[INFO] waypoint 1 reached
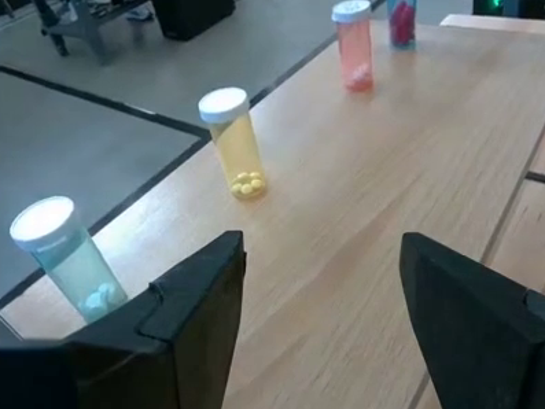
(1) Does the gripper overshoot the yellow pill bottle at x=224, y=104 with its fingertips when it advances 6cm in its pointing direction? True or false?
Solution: false
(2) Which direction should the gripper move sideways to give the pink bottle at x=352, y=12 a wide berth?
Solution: left
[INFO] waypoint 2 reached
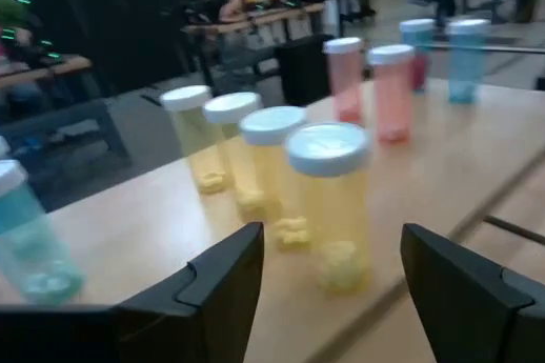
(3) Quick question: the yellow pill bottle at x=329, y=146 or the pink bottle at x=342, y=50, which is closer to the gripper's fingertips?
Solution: the yellow pill bottle
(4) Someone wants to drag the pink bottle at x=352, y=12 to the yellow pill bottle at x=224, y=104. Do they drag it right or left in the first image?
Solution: left
